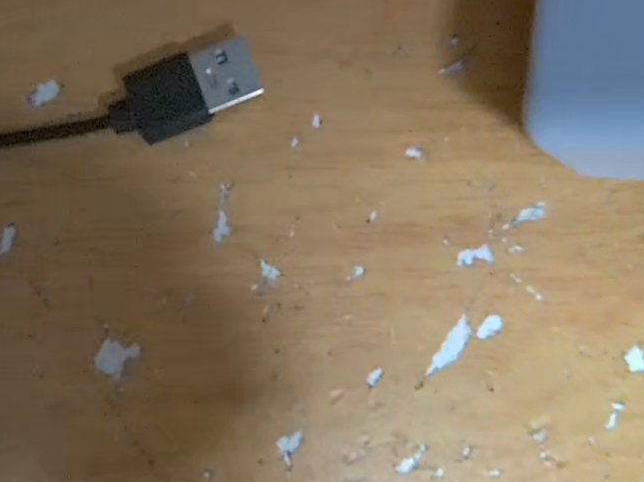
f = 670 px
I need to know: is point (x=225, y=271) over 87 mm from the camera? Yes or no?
yes
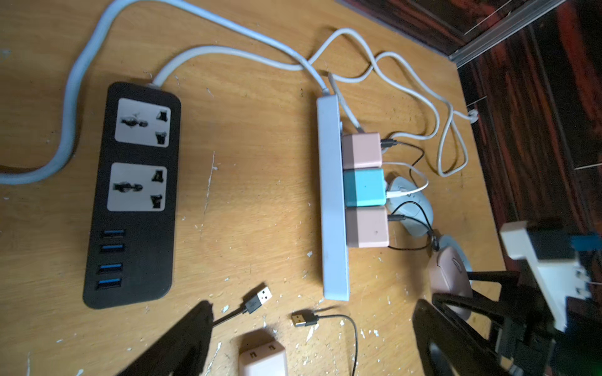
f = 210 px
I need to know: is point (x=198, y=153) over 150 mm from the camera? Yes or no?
yes
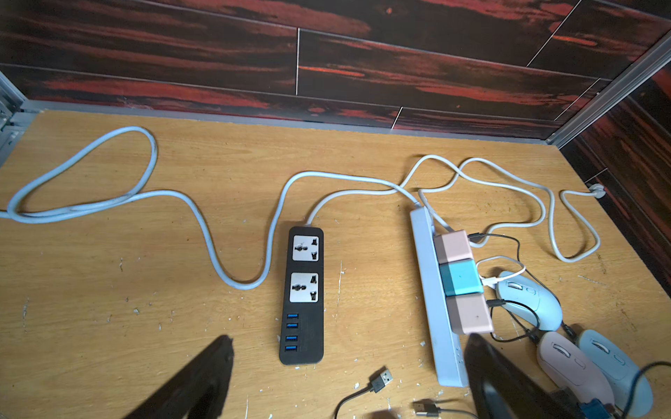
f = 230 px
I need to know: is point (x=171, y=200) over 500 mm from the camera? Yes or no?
no
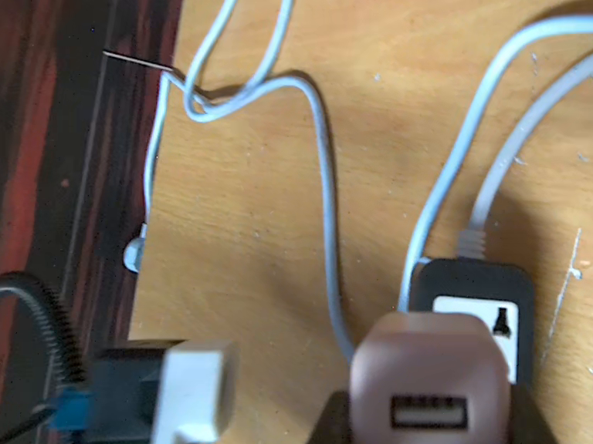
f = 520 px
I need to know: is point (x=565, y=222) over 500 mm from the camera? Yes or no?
no
